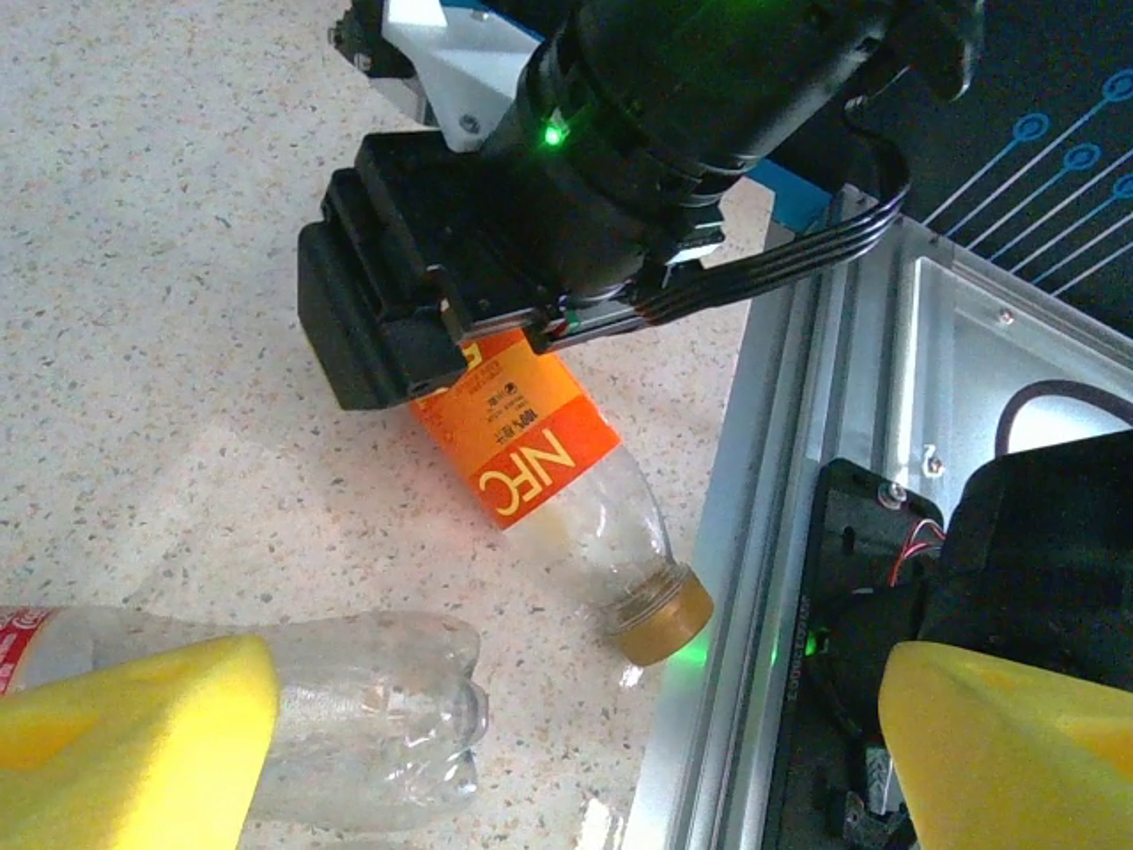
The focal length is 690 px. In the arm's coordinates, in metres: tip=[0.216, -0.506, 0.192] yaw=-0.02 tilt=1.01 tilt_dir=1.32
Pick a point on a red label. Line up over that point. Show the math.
Red label: at (22, 624)
Where the gripper would land: (430, 741)
Error right in the image ≈ -0.109 m
Error up in the image ≈ 0.024 m
Image right, in the arm's axes = (cos(yaw), sin(yaw)) = (cos(-0.02), sin(-0.02)) = (1.000, -0.020)
Image up, in the arm's axes = (-sin(yaw), cos(yaw)) = (0.020, 1.000)
Move = error right × image right + error up × image up = -0.109 × (1.000, -0.020) + 0.024 × (0.020, 1.000) = (-0.109, 0.026) m
New position = tip + move = (0.216, -0.506) + (-0.109, 0.026) = (0.107, -0.480) m
Length of the move = √((-0.109)² + 0.026²) = 0.112 m
Lined up to begin with (within 0.02 m)? 0.112 ≥ 0.02, so no
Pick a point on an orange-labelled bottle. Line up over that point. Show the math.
Orange-labelled bottle: at (528, 441)
Where the gripper would land: (430, 741)
Error right in the image ≈ 0.022 m
Error up in the image ≈ 0.095 m
Image right, in the arm's axes = (cos(yaw), sin(yaw)) = (cos(-0.02), sin(-0.02)) = (1.000, -0.020)
Image up, in the arm's axes = (-sin(yaw), cos(yaw)) = (0.020, 1.000)
Move = error right × image right + error up × image up = 0.022 × (1.000, -0.020) + 0.095 × (0.020, 1.000) = (0.024, 0.095) m
New position = tip + move = (0.216, -0.506) + (0.024, 0.095) = (0.240, -0.411) m
Length of the move = √(0.024² + 0.095²) = 0.098 m
Lined up to begin with (within 0.02 m)? 0.098 ≥ 0.02, so no
